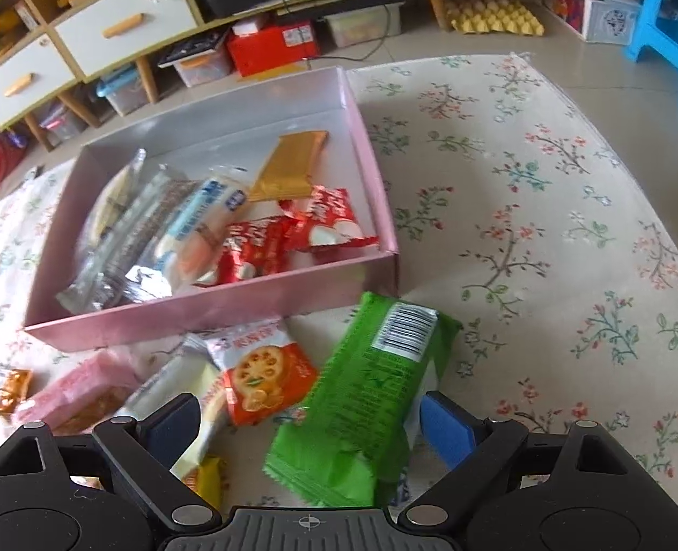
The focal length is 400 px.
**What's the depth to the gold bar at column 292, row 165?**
26.6 cm

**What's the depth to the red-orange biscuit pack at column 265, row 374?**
20.1 cm

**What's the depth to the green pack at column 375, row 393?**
15.3 cm

